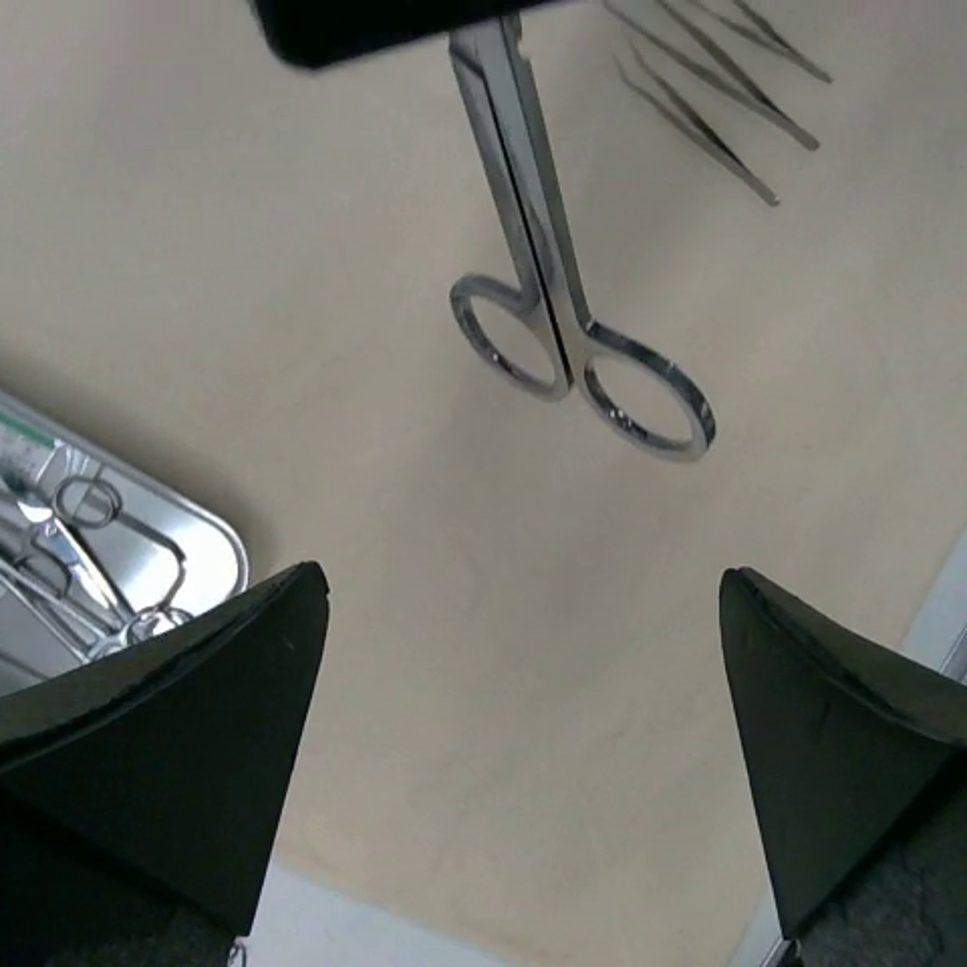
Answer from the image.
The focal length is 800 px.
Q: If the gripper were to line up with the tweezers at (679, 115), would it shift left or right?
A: Right
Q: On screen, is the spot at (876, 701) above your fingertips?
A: No
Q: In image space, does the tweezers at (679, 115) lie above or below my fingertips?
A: Above
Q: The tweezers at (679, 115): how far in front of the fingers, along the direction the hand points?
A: About 13.6 inches
